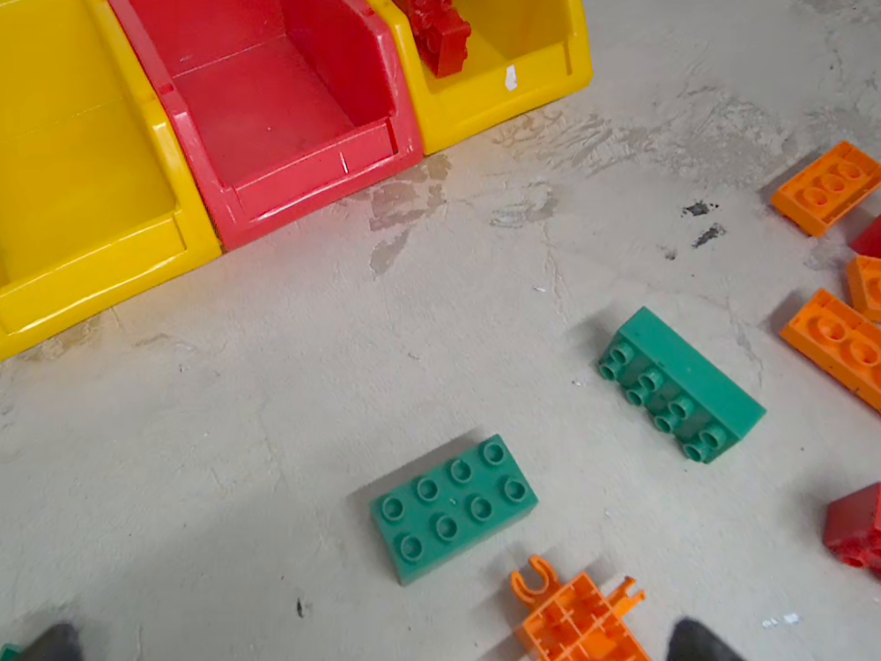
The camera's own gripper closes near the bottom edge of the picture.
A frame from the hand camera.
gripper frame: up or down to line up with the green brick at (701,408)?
Down.
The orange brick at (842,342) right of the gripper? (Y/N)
Y.
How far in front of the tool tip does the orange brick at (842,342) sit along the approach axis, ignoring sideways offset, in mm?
187mm.
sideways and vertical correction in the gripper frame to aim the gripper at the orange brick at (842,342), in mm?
Right 234mm; down 56mm.
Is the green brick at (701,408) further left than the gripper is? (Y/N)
N.
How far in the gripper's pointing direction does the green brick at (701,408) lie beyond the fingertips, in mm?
144mm.
